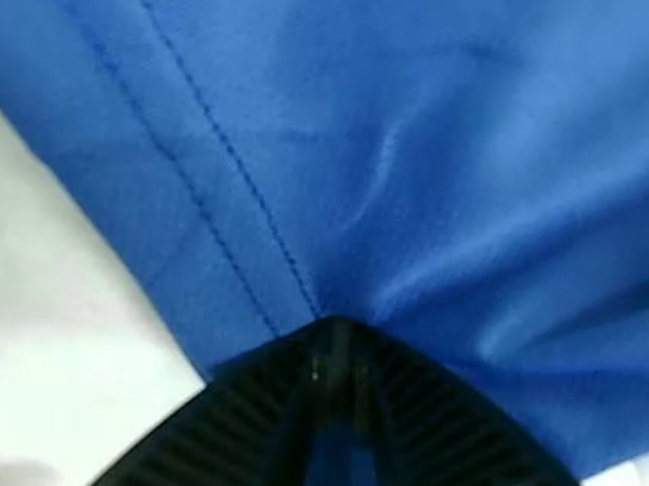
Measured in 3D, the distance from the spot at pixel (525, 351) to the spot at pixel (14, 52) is 3.6 inches.
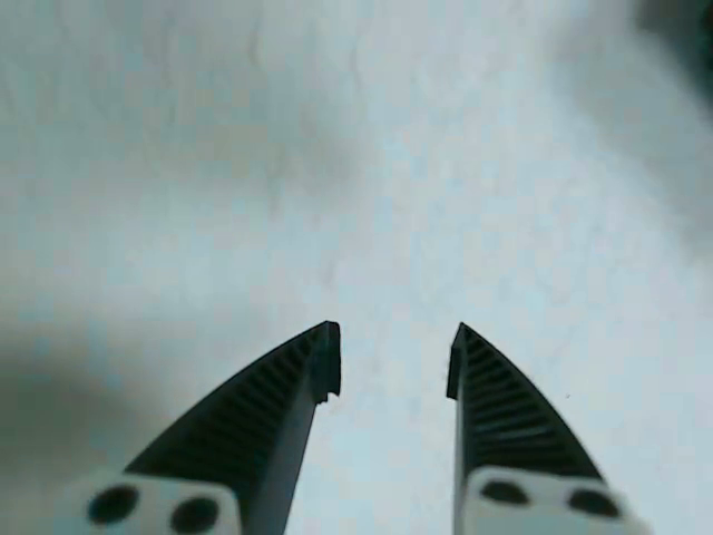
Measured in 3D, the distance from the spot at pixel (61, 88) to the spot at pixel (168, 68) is 1.3 inches.
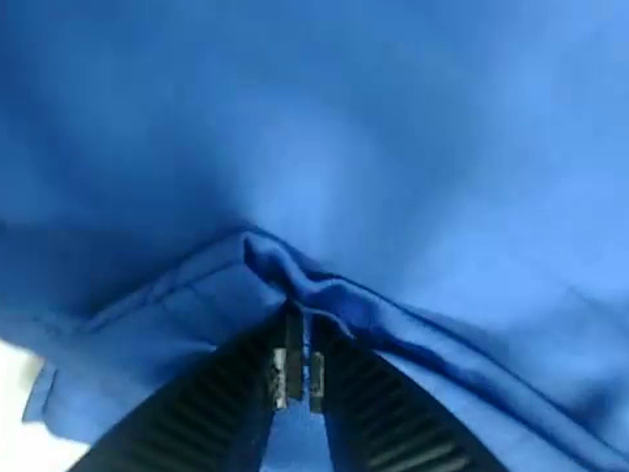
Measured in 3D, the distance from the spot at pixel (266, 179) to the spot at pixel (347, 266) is 1.1 inches.
